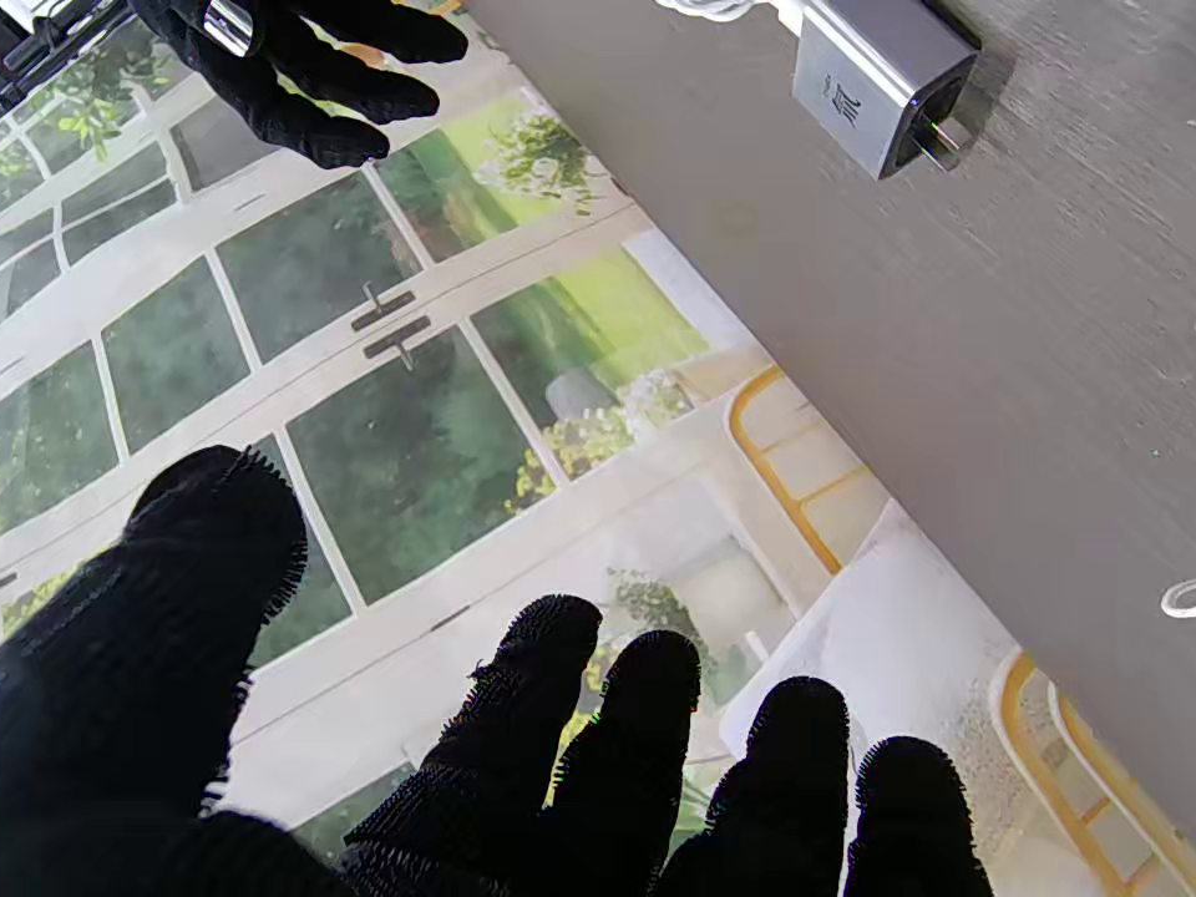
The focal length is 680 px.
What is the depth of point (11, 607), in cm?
69.6
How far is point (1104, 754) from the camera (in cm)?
44.9
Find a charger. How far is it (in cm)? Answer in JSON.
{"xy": [883, 57], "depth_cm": 22.1}
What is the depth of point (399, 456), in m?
0.630
